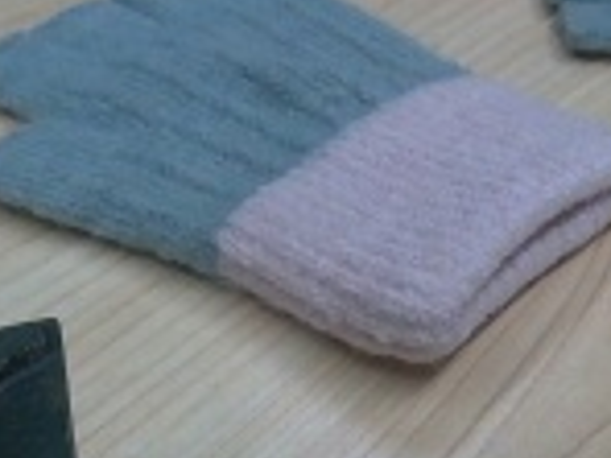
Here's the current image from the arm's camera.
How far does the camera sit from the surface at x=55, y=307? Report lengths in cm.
The surface at x=55, y=307 sits about 18 centimeters away.

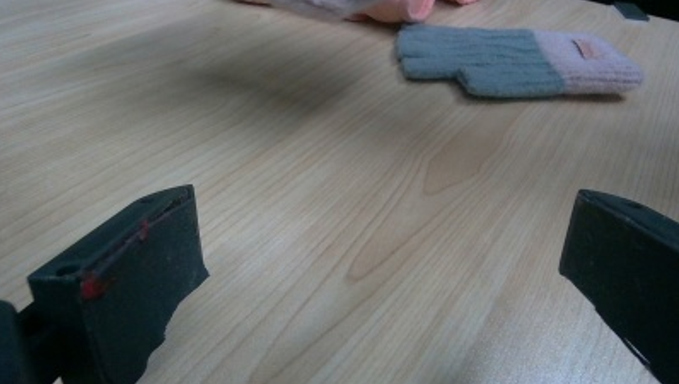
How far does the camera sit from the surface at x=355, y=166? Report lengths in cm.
The surface at x=355, y=166 sits about 19 centimeters away.

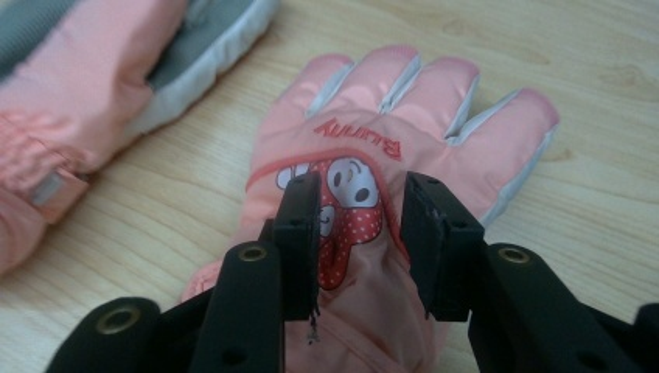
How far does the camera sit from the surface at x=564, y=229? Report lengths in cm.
The surface at x=564, y=229 sits about 16 centimeters away.

